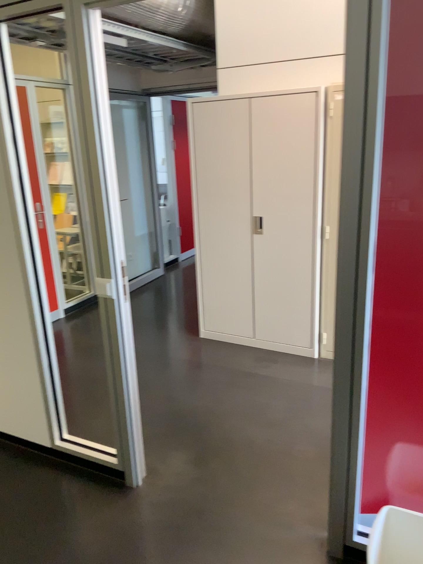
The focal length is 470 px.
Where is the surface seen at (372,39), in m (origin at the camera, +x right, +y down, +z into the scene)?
(0.46, -0.67, 1.32)

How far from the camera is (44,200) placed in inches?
168

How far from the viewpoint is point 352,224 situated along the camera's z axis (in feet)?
4.80

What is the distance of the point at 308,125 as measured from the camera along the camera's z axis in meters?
3.07

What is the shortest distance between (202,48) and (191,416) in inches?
122

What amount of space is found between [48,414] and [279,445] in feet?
4.05

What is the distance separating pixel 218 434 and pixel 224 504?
20.9 inches

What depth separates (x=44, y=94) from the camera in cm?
414

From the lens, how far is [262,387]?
3.11 meters

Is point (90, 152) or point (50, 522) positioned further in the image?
point (50, 522)

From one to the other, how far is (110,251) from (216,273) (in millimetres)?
1832

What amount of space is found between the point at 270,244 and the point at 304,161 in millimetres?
641

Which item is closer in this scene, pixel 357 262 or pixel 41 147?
pixel 357 262

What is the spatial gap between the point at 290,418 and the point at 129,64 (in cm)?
357

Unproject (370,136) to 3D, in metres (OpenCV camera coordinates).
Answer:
(0.48, -0.41, 1.39)

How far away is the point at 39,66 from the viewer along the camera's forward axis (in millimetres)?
3879

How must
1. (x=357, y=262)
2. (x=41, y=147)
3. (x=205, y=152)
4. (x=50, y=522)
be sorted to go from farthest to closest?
1. (x=41, y=147)
2. (x=205, y=152)
3. (x=50, y=522)
4. (x=357, y=262)

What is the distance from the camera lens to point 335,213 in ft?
10.5

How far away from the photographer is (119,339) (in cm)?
210

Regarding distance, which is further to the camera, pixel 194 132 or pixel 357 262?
pixel 194 132

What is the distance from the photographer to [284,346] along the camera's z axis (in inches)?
142

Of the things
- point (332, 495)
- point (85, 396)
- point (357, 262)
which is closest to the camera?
point (357, 262)

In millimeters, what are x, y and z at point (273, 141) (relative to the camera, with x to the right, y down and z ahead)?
(430, -926, 3213)
